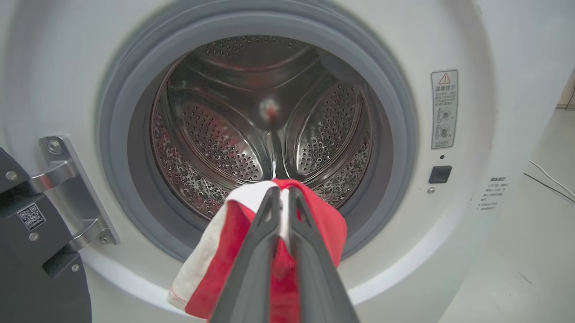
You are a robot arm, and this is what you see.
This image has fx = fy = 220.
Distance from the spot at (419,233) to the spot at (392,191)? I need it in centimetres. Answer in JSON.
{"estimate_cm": 7.3}
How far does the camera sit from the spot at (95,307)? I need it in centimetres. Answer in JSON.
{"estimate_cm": 29.5}
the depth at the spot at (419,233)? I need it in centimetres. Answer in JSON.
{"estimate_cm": 27.9}
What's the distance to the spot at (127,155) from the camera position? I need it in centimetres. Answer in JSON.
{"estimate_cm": 22.6}
